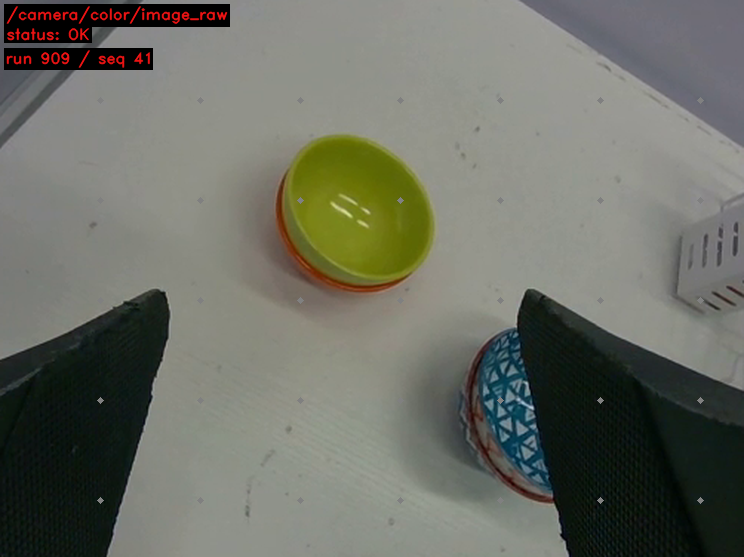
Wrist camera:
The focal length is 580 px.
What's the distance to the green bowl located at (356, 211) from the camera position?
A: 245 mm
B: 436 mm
B

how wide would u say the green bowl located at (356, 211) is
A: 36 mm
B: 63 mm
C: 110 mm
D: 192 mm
C

